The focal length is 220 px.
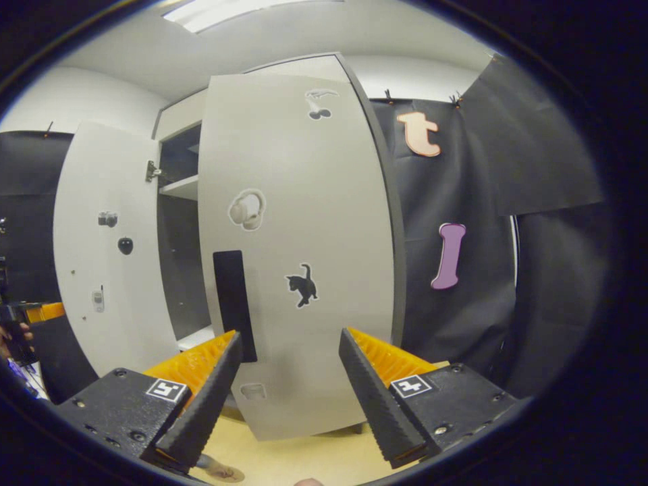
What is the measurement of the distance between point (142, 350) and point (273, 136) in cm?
51.1

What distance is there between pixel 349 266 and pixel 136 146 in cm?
51.8

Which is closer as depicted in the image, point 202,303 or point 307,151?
point 307,151

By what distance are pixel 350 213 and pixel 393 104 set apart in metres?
0.88

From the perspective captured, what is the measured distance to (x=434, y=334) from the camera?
0.73m

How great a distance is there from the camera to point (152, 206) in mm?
349

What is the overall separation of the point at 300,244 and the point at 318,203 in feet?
0.22

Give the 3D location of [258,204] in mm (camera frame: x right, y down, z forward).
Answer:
(-89, -61, 279)

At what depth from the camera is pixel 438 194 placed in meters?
0.72

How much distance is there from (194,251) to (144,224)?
170mm

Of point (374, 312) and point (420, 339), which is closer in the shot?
point (374, 312)

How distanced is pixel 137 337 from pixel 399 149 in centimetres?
103.9

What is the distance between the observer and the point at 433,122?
713 mm

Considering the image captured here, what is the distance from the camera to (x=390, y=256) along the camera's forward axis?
29.4 centimetres

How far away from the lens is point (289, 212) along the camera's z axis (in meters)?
0.28

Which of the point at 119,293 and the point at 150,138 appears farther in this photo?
the point at 150,138

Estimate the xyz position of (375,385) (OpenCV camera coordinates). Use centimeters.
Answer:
(2.8, 7.4, 7.7)

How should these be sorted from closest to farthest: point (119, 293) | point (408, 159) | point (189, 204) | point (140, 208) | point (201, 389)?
1. point (201, 389)
2. point (119, 293)
3. point (140, 208)
4. point (189, 204)
5. point (408, 159)

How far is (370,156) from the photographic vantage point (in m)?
0.29

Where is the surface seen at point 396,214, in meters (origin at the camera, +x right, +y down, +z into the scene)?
(0.106, -0.045, 0.296)

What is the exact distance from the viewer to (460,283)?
2.317ft

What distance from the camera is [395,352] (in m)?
0.11

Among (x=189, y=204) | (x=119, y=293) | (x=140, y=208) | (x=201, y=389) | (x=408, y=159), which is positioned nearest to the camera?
(x=201, y=389)
